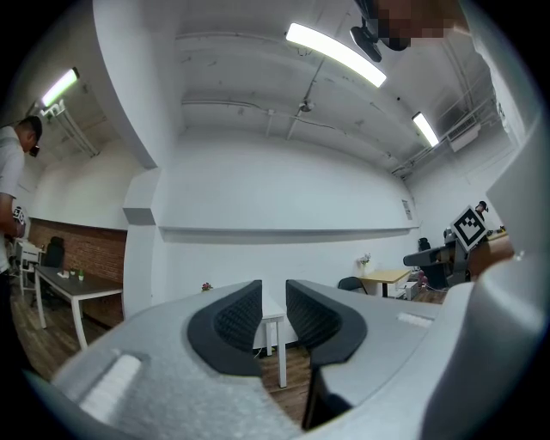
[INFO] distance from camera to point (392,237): 226.8 cm
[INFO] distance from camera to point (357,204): 202.8 cm
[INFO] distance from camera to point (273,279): 147.2 cm
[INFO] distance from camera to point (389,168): 283.4 cm
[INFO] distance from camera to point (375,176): 253.8 cm
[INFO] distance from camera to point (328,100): 162.5 cm
